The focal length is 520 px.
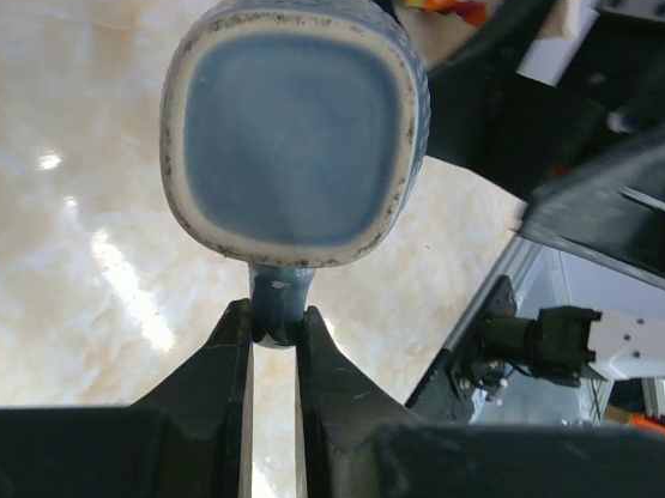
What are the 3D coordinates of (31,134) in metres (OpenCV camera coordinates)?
(-0.169, -0.065, 0.273)

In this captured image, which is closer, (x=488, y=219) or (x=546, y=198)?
(x=546, y=198)

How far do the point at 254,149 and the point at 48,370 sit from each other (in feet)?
0.87

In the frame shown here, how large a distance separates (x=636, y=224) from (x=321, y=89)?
145 mm

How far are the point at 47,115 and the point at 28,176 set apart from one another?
0.123 feet

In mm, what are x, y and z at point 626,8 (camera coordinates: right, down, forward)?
(121, -100, 229)

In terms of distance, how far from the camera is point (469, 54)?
0.23 metres

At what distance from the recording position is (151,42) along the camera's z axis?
0.33 m

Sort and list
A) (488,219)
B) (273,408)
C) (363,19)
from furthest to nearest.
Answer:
(488,219) > (273,408) > (363,19)

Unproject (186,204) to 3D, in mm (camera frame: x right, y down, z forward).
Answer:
(-26, -8, 89)

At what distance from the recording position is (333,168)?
87 mm

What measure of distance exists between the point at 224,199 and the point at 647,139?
5.47 inches

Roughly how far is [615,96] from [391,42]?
188 mm

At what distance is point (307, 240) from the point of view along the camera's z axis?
93 mm

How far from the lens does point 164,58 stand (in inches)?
13.31

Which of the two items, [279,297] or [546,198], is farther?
[546,198]

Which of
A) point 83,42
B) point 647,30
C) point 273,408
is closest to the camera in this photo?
point 647,30

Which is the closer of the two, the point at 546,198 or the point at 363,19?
the point at 363,19

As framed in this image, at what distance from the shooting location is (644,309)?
929 mm

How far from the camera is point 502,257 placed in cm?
77.9

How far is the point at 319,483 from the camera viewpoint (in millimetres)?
70

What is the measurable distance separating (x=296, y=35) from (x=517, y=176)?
19.2 cm

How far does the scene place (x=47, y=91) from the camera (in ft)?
0.91
